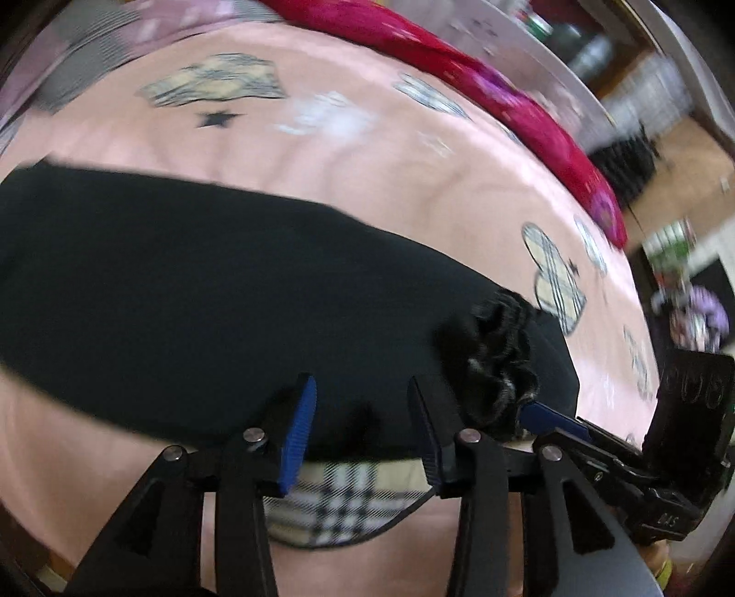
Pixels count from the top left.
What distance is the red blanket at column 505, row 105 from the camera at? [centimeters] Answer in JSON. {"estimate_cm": 58.0}
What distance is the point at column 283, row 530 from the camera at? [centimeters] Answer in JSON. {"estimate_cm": 11.2}
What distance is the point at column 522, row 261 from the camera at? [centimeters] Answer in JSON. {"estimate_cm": 33.4}
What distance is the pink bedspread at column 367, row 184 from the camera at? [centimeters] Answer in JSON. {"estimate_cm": 25.6}
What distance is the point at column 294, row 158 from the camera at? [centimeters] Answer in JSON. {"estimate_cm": 22.9}
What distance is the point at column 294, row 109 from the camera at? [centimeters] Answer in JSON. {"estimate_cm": 26.2}
